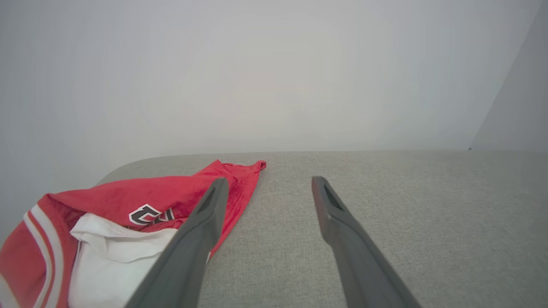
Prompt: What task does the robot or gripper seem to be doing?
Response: Handling or folding clothing

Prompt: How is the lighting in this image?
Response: Soft and fairly even

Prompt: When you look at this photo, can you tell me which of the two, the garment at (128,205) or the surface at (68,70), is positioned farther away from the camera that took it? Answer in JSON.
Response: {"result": "surface at (68,70)"}

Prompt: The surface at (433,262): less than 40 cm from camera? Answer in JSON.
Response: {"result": true}

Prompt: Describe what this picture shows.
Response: Two dark gripper fingers reach over a grey surface where a crumpled red and white garment lies on the left, with a plain pale wall behind.

